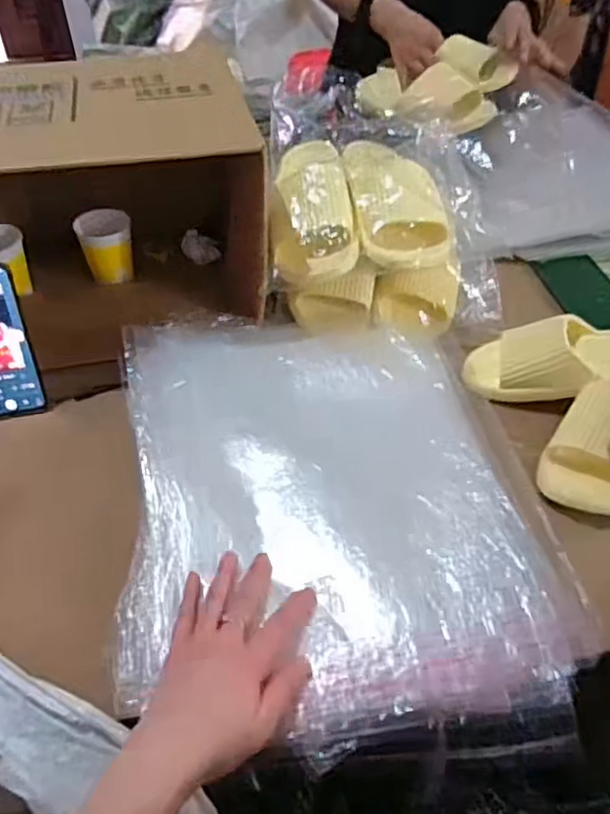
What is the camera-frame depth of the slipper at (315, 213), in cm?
73.0
